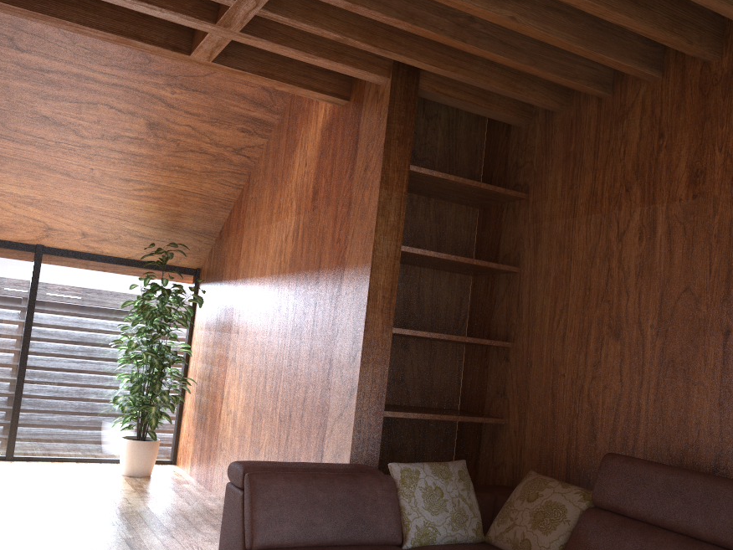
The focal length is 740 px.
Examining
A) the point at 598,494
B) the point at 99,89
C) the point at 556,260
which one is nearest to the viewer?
the point at 598,494

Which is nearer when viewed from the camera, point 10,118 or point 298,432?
point 298,432

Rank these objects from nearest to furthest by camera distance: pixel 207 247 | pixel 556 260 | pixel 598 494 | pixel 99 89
pixel 598 494 → pixel 556 260 → pixel 99 89 → pixel 207 247

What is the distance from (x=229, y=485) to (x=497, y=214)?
6.53ft

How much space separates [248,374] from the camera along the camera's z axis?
4.60 meters

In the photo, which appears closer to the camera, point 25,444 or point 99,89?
point 99,89

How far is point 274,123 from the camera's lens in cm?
480

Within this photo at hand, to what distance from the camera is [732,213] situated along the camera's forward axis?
8.78 ft

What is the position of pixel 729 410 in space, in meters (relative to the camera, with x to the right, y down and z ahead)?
(1.27, 0.48, 2.57)

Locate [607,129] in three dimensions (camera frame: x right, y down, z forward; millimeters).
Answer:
(1080, -651, 3313)

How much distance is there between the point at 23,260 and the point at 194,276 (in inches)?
48.8

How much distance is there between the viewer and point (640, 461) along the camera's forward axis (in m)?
2.63

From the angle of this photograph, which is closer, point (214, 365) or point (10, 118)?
point (10, 118)

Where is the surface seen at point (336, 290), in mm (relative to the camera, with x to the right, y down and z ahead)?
(-144, 78, 3613)

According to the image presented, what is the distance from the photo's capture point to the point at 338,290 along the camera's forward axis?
11.8 ft

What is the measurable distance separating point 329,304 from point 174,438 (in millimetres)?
2806

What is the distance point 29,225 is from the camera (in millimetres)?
5278

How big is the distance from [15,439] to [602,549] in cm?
435

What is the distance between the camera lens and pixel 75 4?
3.23 meters

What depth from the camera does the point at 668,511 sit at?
2.44 metres

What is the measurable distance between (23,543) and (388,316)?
1.97 m

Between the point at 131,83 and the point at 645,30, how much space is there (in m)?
2.93

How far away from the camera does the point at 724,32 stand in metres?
2.83
